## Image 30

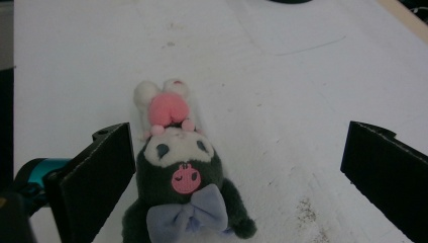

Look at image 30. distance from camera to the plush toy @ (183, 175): 13.7 cm.
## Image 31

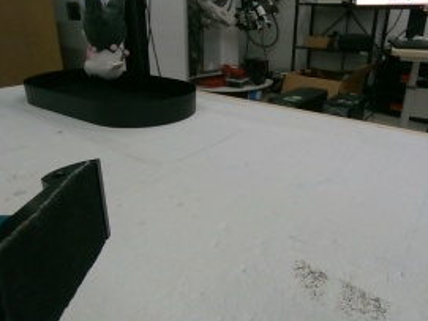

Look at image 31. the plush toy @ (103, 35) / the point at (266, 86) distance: 270.8 cm.
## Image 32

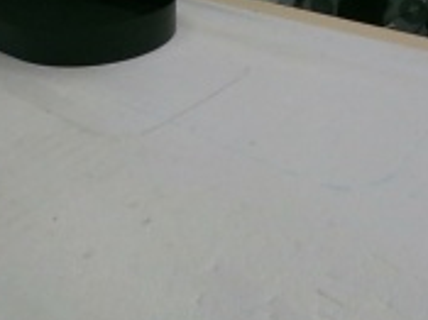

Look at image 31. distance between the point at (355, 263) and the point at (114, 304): 13.2 cm.
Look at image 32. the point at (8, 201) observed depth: 26.4 cm.
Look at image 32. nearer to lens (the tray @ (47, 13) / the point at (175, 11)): The point at (175, 11).
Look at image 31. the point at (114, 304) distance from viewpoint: 17.2 cm.
